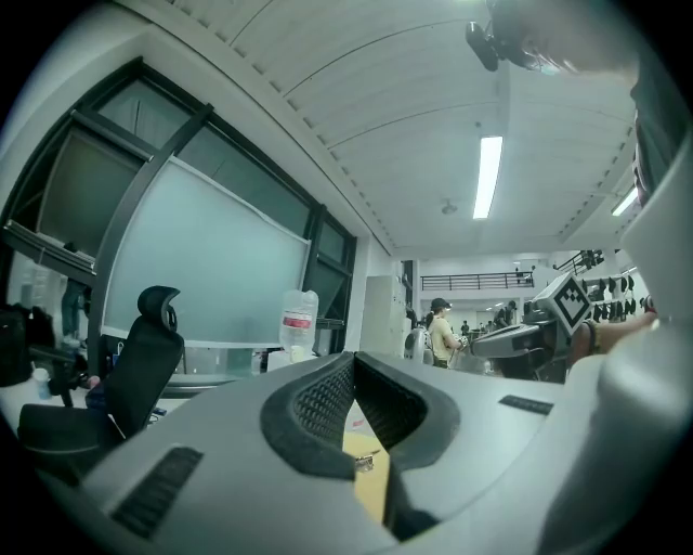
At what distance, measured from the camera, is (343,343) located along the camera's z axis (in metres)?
2.362

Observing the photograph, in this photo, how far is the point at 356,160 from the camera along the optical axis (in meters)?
1.690

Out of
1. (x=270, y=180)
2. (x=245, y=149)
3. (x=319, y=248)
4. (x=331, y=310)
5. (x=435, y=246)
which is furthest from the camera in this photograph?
(x=435, y=246)

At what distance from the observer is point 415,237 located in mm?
3170

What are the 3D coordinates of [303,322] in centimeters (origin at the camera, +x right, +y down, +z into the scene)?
(-31.1, 32.2, 107.8)

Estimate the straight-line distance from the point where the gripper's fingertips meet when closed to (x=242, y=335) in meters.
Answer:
1.524

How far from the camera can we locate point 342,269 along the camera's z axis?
8.013ft

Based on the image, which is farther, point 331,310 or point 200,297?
point 331,310

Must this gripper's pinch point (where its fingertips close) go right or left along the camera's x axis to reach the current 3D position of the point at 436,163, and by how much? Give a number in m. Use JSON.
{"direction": "right", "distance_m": 0.985}

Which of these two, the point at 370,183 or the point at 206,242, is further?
the point at 370,183

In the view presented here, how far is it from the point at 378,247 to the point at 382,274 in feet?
1.781

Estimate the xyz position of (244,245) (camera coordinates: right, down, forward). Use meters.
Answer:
(-0.913, -0.261, 1.274)

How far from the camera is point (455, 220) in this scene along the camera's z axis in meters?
2.396

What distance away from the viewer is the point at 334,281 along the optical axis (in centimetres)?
246.8

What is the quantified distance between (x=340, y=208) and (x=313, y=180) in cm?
57.5

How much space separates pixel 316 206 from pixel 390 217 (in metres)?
1.274

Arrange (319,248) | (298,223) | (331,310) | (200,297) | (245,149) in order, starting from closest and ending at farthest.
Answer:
(200,297) < (245,149) < (298,223) < (319,248) < (331,310)

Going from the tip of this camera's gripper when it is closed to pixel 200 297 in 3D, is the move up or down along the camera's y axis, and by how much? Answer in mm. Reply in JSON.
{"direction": "down", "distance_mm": 109}

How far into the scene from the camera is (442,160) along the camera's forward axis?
1464 mm

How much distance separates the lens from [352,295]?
2.545m

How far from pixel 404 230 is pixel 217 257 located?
289.1 centimetres

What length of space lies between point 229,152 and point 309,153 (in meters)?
0.786

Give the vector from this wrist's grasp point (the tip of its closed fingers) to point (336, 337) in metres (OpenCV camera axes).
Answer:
(-0.207, 0.904, 2.316)

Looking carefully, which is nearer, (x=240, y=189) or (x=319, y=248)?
(x=240, y=189)

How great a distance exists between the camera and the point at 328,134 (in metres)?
1.389

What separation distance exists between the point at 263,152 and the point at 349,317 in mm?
2357

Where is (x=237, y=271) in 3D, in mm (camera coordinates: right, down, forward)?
(-937, -34, 1225)
